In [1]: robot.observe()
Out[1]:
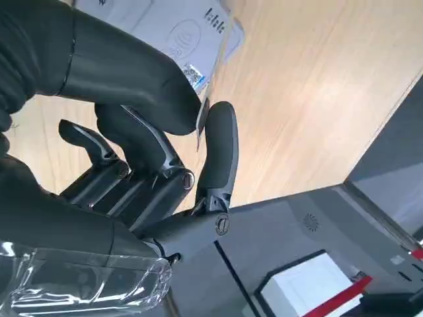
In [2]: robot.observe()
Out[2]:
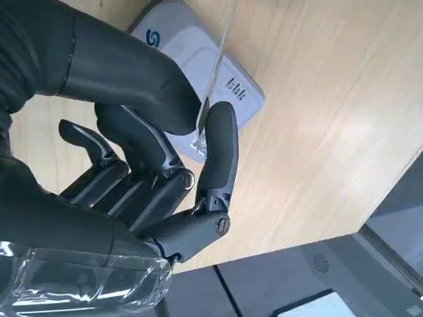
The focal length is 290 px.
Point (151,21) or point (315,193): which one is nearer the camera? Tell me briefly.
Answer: Closer: point (151,21)
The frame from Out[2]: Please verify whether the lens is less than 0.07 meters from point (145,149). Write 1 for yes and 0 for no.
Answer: 0
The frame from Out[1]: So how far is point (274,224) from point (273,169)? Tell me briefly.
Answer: Roughly 2.130 meters in a straight line.
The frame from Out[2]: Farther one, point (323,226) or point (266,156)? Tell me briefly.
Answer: Probably point (323,226).
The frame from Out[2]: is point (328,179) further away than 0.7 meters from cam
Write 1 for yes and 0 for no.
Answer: 0
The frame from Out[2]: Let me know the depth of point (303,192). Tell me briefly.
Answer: Close to 0.423 meters.
